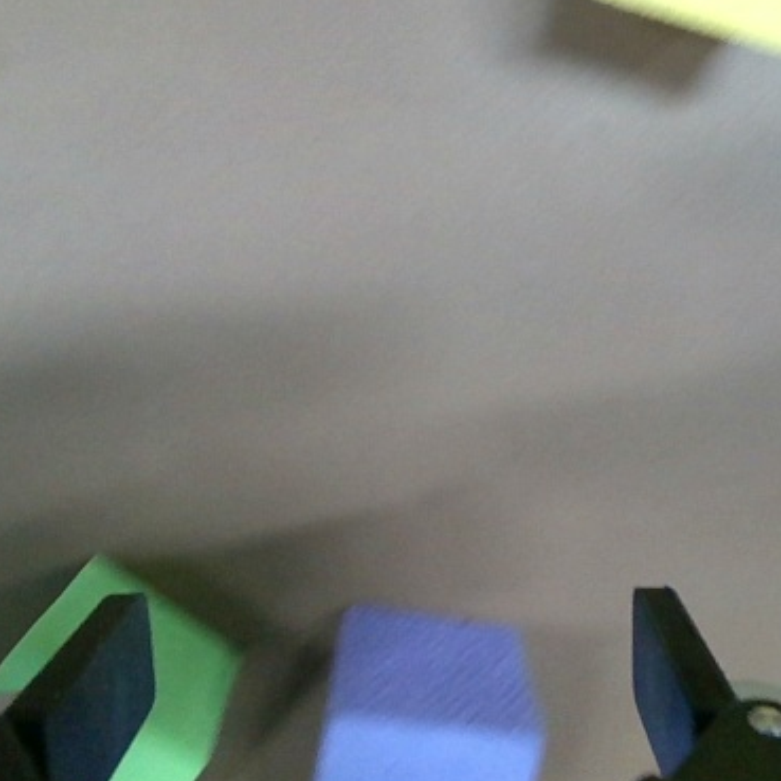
**If a robot mixed up left and right and fetched what it thought was the left one of the green block at column 197, row 665 and the purple block at column 432, row 707 in this image, which would it bring, the green block at column 197, row 665 or the purple block at column 432, row 707?**
The purple block.

**A mislabeled point sits on the green block at column 197, row 665 although it was supposed to mark the purple block at column 432, row 707. Is the mistake an offset to the right or left?**
Left.

